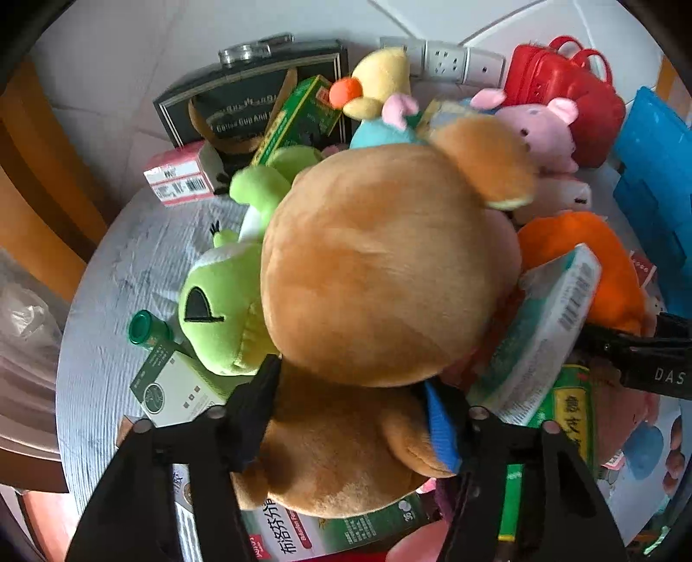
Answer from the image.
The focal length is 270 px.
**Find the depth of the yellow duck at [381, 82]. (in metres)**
0.22 metres

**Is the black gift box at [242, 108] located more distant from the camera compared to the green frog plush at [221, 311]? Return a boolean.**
True

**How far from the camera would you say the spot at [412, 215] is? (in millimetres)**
79 millimetres

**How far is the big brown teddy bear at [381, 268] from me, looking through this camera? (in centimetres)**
8 centimetres

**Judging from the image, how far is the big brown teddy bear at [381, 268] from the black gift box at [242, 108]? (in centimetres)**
34 centimetres

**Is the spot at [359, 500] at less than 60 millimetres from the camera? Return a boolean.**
False

